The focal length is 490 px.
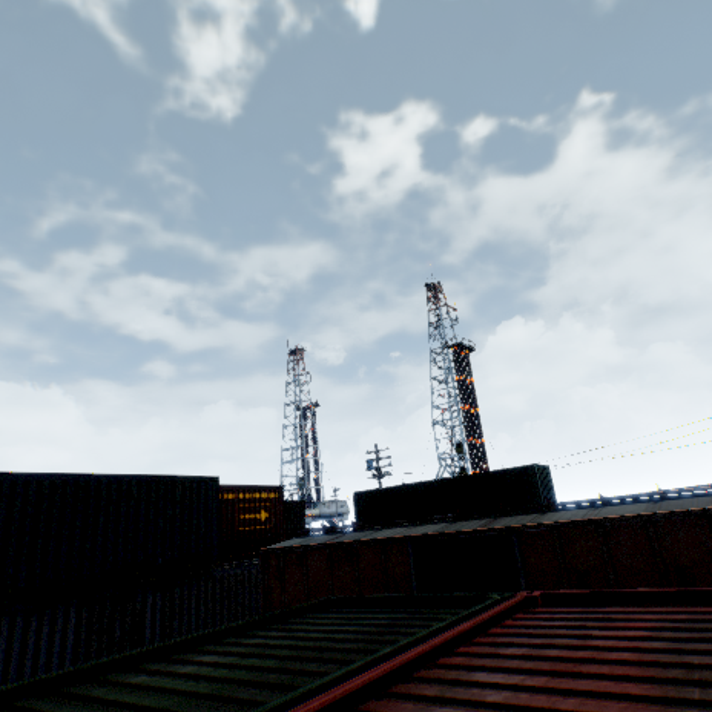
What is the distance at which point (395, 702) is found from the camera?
274 centimetres

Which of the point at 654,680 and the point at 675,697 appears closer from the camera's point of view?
the point at 675,697

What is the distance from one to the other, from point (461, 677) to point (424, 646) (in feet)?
1.37

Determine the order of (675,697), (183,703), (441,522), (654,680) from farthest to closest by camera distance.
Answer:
(441,522), (183,703), (654,680), (675,697)

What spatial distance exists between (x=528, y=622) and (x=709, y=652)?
1548 millimetres

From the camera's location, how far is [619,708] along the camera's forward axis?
2.29 meters

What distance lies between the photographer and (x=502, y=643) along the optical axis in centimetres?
370

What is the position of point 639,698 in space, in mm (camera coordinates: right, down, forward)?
(1423, 1729, 2409)

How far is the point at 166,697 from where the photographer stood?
335 centimetres

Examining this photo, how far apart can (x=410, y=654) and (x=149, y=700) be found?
1.75 meters

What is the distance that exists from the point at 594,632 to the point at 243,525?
62.9ft

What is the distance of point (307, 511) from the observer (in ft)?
244

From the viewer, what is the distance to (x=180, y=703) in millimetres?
3185

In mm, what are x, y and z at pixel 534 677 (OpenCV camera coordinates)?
(1056, 1899, 2850)

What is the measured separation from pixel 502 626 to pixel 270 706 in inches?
98.2

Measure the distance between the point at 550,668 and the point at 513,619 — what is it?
1.65m

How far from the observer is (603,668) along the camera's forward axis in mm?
2858

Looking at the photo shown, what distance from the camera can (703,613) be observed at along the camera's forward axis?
12.8 ft

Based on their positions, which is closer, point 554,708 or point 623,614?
point 554,708

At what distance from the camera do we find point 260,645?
4.68 m

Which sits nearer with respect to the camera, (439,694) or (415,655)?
(439,694)

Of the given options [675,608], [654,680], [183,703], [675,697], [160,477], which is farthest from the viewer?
[160,477]

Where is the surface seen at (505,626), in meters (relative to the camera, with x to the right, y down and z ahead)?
(1.32, 2.39, 4.26)
